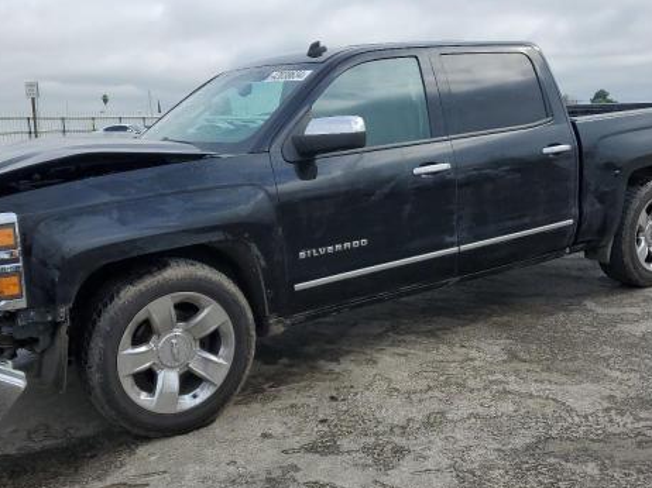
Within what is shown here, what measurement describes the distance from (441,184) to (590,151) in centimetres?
139

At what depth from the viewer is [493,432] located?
11.1ft

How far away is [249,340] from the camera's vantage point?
11.7 feet

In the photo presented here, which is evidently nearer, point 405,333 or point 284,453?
point 284,453

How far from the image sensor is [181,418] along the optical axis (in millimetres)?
3414

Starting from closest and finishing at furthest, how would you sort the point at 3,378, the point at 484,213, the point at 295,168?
the point at 3,378 < the point at 295,168 < the point at 484,213

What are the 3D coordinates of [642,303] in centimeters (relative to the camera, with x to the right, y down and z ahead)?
(229, 43, 536)

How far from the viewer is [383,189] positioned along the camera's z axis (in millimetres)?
3972

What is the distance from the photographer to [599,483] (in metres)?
2.90

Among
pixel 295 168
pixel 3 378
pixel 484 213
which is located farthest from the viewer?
pixel 484 213

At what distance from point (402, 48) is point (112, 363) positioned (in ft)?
8.07

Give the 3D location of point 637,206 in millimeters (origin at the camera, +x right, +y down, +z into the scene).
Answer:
(2234, -270, 5314)

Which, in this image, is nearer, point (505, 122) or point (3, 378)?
point (3, 378)

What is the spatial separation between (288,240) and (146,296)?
0.81 metres

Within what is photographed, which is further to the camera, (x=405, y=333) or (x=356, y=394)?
(x=405, y=333)

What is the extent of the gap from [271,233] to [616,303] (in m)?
3.00

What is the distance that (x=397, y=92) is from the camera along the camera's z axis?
4225 mm

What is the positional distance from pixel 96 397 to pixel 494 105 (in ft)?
9.71

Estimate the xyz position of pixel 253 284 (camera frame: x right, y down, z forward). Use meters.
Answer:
(-0.36, 0.20, 3.65)

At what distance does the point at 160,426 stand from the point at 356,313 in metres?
2.24

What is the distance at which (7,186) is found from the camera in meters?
3.11

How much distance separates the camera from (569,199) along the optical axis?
4.88 m

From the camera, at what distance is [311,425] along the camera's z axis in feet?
11.5
